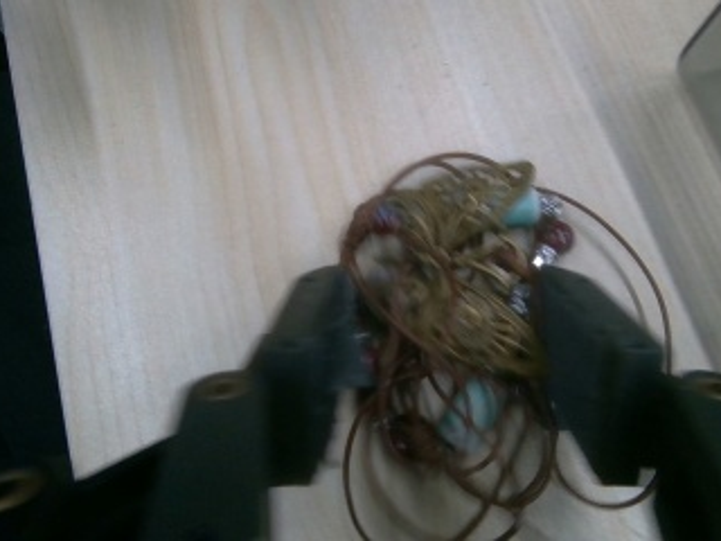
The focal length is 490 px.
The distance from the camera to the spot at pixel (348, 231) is 11.5 centimetres.
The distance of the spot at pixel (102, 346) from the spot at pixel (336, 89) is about 8.3 centimetres.
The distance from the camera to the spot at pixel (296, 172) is 12.1 centimetres.
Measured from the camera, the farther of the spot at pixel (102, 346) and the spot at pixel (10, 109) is the spot at pixel (10, 109).
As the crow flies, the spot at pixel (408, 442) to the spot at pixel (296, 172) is 6.8 centimetres.
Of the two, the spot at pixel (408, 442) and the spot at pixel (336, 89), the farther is the spot at pixel (336, 89).
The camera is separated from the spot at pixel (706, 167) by 11.3 centimetres.
